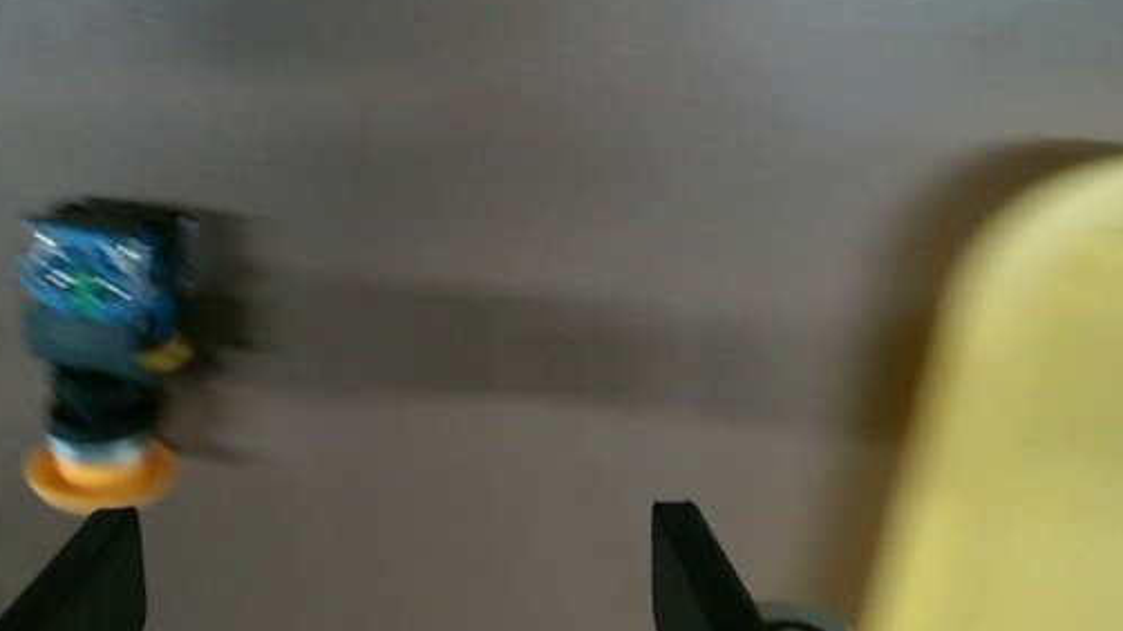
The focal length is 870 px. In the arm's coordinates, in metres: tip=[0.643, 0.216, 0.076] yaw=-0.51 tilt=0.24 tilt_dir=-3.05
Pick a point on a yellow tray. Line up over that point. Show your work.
Yellow tray: at (1057, 448)
Spot straight below the gripper: (467, 353)
Offset right in the image ≈ 0.150 m
Offset up in the image ≈ -0.017 m
Image right, in the arm's axes = (cos(yaw), sin(yaw)) = (cos(-0.51), sin(-0.51)) = (0.873, -0.488)
Image up, in the arm's axes = (-sin(yaw), cos(yaw)) = (0.488, 0.873)
Move = offset right × image right + offset up × image up = 0.150 × (0.873, -0.488) + (-0.017) × (0.488, 0.873) = (0.123, -0.088) m
New position = tip + move = (0.643, 0.216) + (0.123, -0.088) = (0.766, 0.128) m
Distance to move = √(0.123² + (-0.088)²) = 0.151 m
Lined up before the move (within 0.02 m)? 0.151 ≥ 0.02, so no
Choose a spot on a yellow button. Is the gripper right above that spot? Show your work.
Yellow button: at (104, 359)
Spot straight below the gripper: (467, 353)
Offset right in the image ≈ -0.092 m
Offset up in the image ≈ 0.004 m
Image right, in the arm's axes = (cos(yaw), sin(yaw)) = (cos(-0.51), sin(-0.51)) = (0.873, -0.488)
Image up, in the arm's axes = (-sin(yaw), cos(yaw)) = (0.488, 0.873)
Move = offset right × image right + offset up × image up = -0.092 × (0.873, -0.488) + 0.004 × (0.488, 0.873) = (-0.078, 0.048) m
New position = tip + move = (0.643, 0.216) + (-0.078, 0.048) = (0.565, 0.264) m
Distance to move = √((-0.078)² + 0.048²) = 0.092 m
Lined up (within 0.02 m)? 0.092 ≥ 0.02, so no
